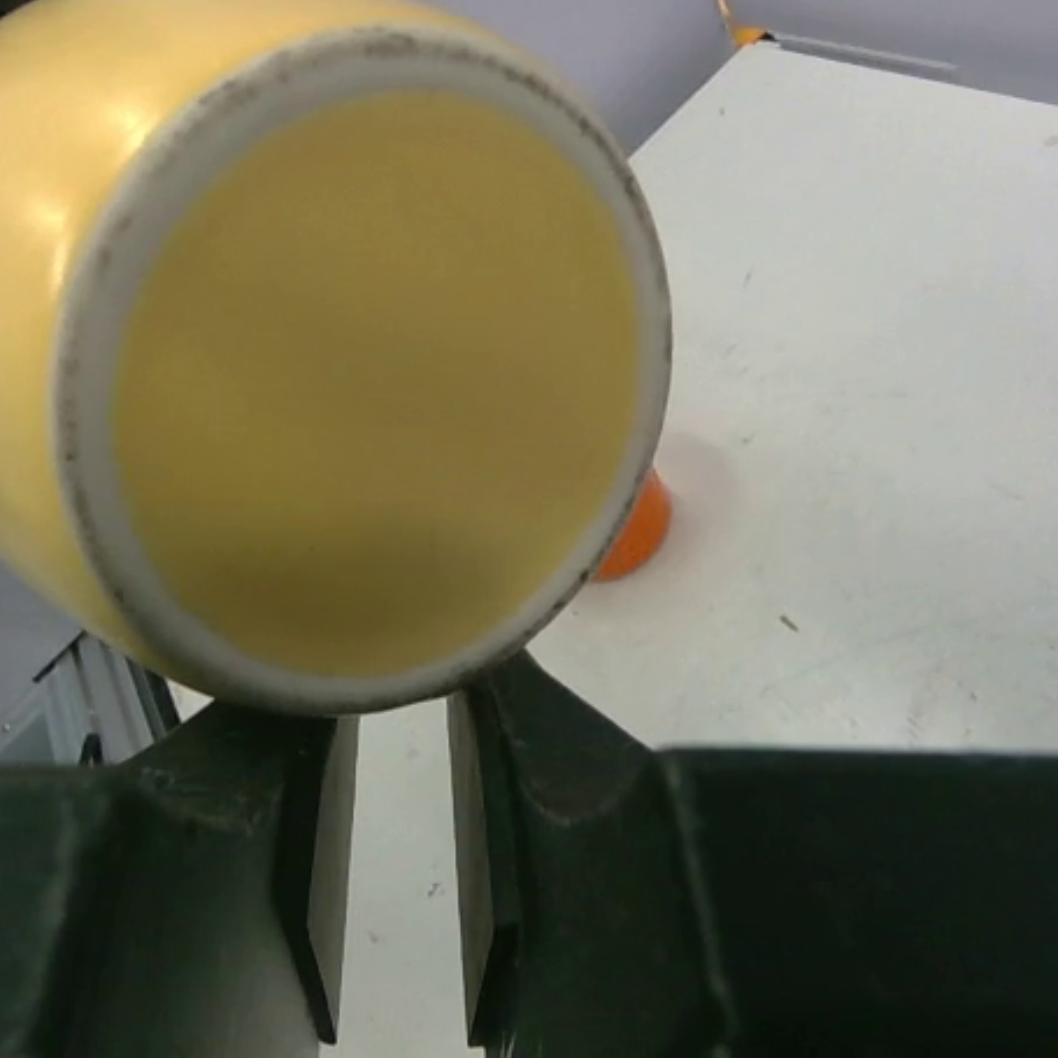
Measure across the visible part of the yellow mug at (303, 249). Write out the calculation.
Actual size ≈ 5.9 cm
Opposite edges: (78, 616), (448, 14)
Size in the image = √((448 - 78)² + (616 - 14)²) = 707 px
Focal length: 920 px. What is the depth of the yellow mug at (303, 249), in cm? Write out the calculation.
Depth = focal length · actual size / size in the image = 920 · 5.9 / 707 = 7.7 cm
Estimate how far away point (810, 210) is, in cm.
61.5
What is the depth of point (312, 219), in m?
0.071
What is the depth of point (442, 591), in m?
0.086
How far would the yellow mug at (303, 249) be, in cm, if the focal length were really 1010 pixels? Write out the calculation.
Depth = focal length · actual size / size in the image = 1010 · 5.9 / 707 = 8.4 cm
